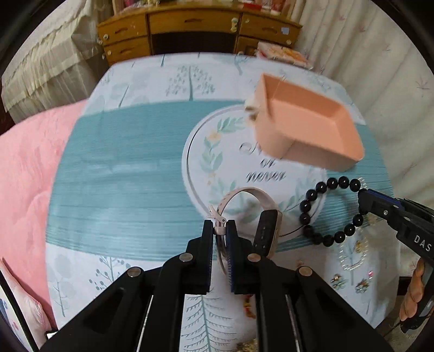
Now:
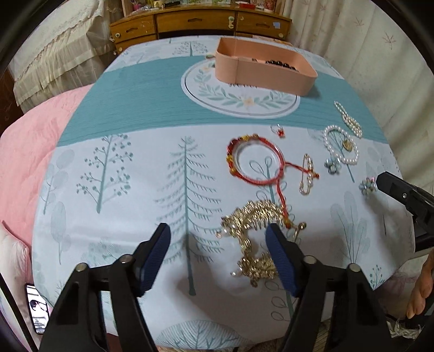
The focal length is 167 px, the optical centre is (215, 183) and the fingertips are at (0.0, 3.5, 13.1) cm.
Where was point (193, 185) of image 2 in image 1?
[213, 325]
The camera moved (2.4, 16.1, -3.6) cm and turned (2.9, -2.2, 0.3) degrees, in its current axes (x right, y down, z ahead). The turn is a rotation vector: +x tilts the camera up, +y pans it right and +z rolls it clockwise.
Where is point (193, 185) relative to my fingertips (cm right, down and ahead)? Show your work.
Match in image 1: (213, 325)
Lens distortion: too large to triangulate
Depth by eye ≈ 16.2 cm
Right of the camera = (x - centre x) * depth / focal length = (193 - 215) * 16.2 / 167 = -2.1 cm
Down from the camera = (y - centre y) * depth / focal length = (185 - 183) * 16.2 / 167 = 0.2 cm
From the fingertips = (right, down, depth) - fingertips = (-2.1, 0.2, 16.2) - (0.0, 3.5, 13.1) = (-2.1, -3.3, 3.1) cm
Between the fingers? no
